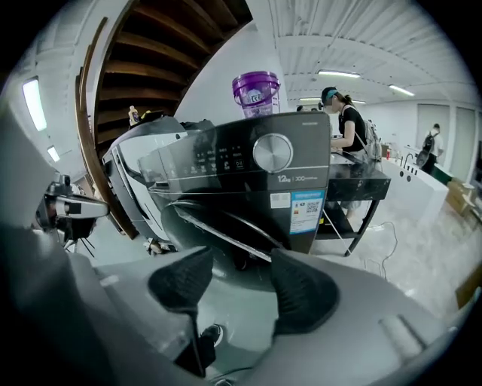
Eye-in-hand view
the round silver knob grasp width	2.6 inches
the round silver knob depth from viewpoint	6.8 inches
